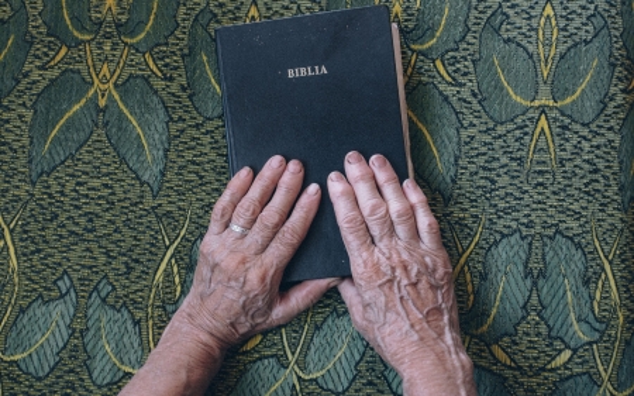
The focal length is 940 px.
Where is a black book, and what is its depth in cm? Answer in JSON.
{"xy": [314, 107], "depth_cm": 74.9}
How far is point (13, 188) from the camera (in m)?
0.80
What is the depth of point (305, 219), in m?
0.74
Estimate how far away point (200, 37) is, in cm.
80.3
